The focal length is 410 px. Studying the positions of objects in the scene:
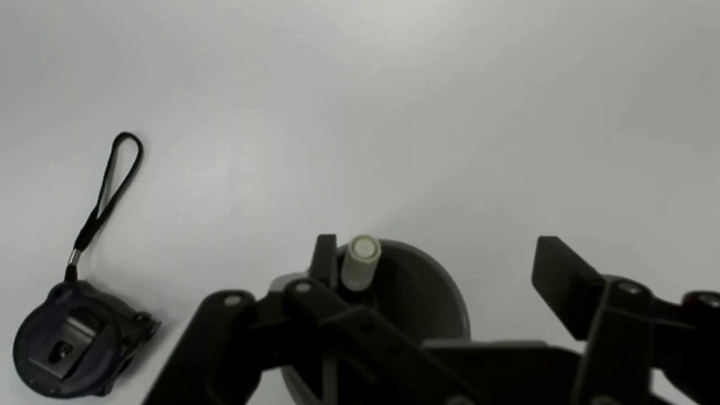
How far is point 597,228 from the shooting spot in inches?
14.05

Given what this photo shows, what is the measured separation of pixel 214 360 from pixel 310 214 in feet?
0.717

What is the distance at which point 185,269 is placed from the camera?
0.282 meters

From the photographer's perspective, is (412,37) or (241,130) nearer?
(241,130)

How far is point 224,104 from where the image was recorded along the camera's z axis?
30.3cm

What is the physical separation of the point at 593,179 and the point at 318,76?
25.3 cm

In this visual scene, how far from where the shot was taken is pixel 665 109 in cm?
39.1

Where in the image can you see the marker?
[361,266]

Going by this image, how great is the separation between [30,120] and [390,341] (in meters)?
0.304

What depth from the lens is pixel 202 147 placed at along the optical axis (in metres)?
0.295

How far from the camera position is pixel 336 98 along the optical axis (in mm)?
322

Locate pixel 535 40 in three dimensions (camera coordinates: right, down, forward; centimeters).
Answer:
(15.6, -14.7, 37.0)

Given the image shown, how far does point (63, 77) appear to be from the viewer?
282 millimetres

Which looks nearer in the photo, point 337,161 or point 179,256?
point 179,256

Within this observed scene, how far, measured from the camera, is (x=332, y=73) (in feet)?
1.063

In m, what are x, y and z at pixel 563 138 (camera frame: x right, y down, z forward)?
(0.176, -0.058, 0.362)

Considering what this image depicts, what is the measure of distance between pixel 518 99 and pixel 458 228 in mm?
127

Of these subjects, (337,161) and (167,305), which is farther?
(337,161)
